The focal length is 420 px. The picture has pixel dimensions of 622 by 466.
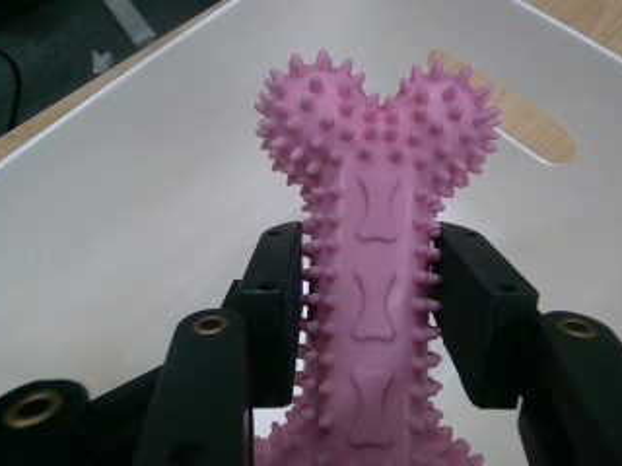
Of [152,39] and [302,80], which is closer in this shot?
[302,80]

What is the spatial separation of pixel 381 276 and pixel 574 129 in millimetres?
132

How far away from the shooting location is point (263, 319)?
0.08 m

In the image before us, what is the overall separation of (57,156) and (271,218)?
5.45 inches

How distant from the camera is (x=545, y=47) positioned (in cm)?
15.4

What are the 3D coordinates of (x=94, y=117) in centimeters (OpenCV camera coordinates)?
(-7.9, -4.2, 15.7)

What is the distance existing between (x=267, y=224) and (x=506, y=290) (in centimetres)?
21.3

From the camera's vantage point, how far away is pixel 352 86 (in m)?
0.09

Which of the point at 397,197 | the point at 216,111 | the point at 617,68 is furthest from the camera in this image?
the point at 216,111

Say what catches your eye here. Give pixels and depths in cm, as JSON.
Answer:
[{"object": "pink spiky bone", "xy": [378, 204], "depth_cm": 9.0}]

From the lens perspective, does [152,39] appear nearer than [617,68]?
No

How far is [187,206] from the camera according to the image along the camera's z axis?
0.737ft

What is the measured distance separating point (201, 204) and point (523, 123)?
237mm

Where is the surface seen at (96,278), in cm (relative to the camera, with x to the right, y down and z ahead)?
(-10.7, 2.3, 21.3)

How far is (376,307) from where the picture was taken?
0.09 m

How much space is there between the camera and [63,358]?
0.22 metres

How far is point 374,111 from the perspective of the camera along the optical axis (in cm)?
9.2

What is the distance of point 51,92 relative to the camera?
126.4 centimetres
